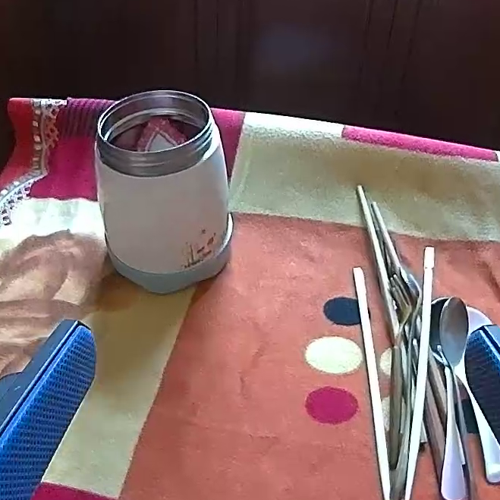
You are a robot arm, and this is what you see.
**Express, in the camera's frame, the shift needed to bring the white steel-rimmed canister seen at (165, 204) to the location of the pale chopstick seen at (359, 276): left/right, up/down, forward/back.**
Right by 14.0 cm, then down by 5.8 cm, then forward by 7.4 cm

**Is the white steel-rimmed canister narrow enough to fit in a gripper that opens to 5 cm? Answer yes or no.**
No

